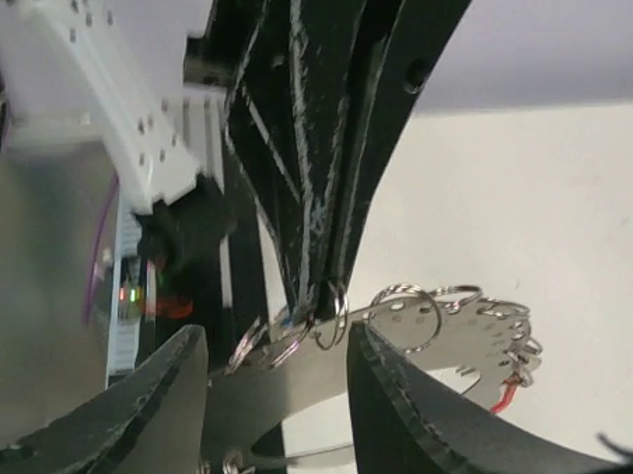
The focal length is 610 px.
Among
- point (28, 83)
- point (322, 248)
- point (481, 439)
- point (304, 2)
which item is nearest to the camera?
point (481, 439)

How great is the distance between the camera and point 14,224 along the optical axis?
0.699 meters

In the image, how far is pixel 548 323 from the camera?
0.638m

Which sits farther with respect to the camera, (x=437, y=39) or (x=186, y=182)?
(x=186, y=182)

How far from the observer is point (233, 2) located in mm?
200

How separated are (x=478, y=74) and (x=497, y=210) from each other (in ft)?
0.788

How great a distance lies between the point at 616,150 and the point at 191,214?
581mm

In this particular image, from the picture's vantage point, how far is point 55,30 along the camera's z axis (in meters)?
0.460

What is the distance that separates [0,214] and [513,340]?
2.194ft

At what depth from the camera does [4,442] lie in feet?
1.734

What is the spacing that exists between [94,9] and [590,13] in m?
0.649

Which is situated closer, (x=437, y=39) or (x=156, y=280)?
(x=437, y=39)

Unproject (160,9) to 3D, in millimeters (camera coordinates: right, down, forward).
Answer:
(-195, -283, 749)

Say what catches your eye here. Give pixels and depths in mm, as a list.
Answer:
- strip (443, 333): 206 mm

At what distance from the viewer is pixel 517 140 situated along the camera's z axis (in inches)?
32.55

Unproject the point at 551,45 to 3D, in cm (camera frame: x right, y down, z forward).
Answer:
(32.0, -26.2, 85.6)

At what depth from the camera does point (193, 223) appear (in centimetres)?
56.0

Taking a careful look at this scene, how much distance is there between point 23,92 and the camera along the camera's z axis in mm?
793
